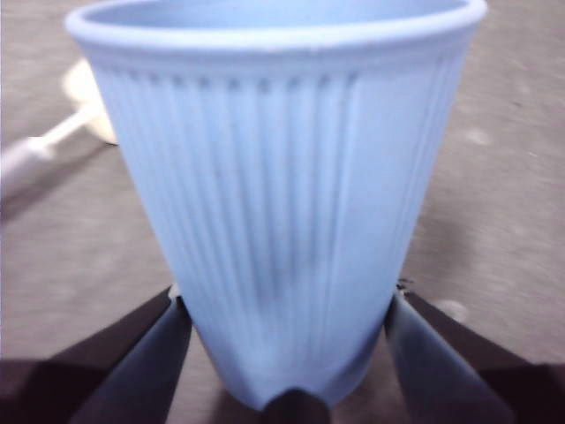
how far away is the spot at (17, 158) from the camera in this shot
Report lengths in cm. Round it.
The distance from the camera to the spot at (17, 158) is 21 cm.
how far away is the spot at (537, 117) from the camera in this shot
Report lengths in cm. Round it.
The distance from the camera to the spot at (537, 117) is 28 cm.
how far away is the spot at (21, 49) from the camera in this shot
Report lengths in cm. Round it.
The distance from the camera to the spot at (21, 49) is 37 cm.
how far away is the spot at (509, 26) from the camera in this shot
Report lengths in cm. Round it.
The distance from the camera to the spot at (509, 26) is 40 cm.
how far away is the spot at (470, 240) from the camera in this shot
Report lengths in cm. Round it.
The distance from the camera to the spot at (470, 240) is 20 cm.
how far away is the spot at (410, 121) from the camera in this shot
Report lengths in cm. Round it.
The distance from the camera to the spot at (410, 121) is 6 cm.
